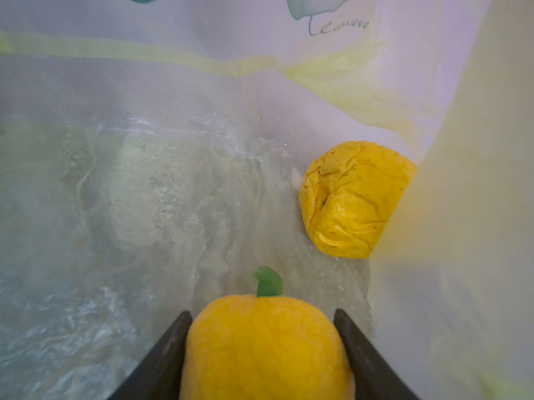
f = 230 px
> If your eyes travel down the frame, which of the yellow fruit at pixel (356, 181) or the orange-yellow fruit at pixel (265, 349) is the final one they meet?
the orange-yellow fruit
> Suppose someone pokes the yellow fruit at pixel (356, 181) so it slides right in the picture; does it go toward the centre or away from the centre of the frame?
away from the centre
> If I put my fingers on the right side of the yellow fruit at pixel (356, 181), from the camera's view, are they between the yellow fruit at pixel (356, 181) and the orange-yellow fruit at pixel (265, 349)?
no
